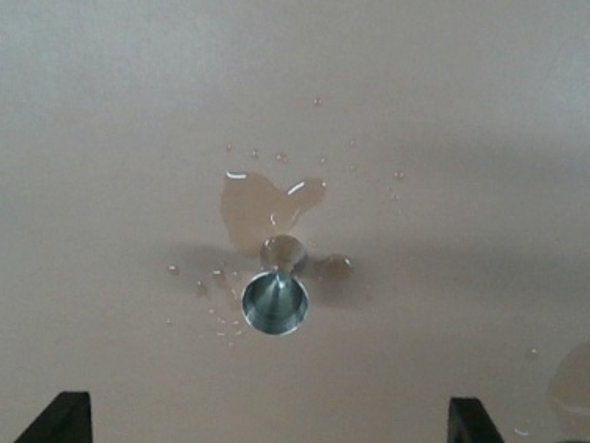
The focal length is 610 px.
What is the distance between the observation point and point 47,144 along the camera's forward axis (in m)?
0.532

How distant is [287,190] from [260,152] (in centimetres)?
4.0

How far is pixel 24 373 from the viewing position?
1.907 ft

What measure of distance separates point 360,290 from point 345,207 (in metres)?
0.078

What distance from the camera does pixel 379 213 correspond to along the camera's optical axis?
0.536 m

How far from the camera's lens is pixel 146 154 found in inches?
20.91

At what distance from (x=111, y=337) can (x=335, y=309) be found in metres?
0.209

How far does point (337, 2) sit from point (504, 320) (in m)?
0.319

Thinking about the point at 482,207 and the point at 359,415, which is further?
the point at 359,415

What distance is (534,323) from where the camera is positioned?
0.554 m

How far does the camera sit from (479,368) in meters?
0.565

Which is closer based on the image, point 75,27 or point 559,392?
point 75,27

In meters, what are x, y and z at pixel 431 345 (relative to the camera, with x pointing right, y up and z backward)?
(0.126, -0.114, -0.561)

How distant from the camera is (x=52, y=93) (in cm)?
52.1

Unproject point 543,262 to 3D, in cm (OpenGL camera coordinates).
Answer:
(22.4, -3.6, -54.1)

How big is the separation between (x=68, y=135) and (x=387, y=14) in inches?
11.54

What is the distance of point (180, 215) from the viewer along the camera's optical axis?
0.542m

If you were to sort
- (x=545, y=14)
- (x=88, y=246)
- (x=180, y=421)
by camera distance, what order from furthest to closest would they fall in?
(x=180, y=421) > (x=88, y=246) > (x=545, y=14)

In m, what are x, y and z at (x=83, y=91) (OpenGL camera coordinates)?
(-0.182, 0.112, -0.520)

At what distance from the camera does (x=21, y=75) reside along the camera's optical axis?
519mm

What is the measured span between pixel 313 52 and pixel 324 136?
2.83 inches

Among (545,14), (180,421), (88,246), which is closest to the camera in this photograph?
(545,14)
